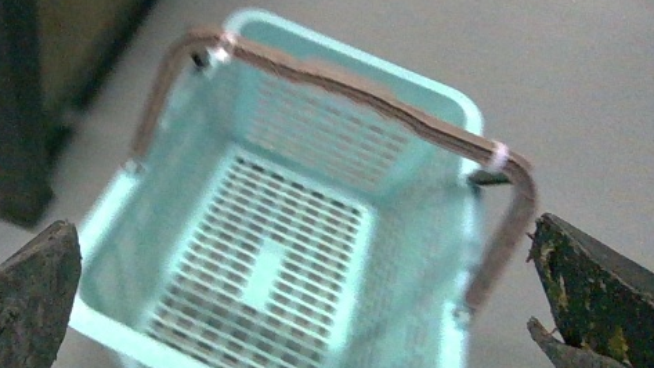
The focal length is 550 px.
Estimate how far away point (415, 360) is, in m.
0.417
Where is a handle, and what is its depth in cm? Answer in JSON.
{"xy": [356, 89], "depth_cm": 37.5}
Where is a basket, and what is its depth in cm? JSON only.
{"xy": [285, 273], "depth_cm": 61.7}
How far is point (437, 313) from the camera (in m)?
0.420
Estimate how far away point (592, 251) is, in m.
0.087
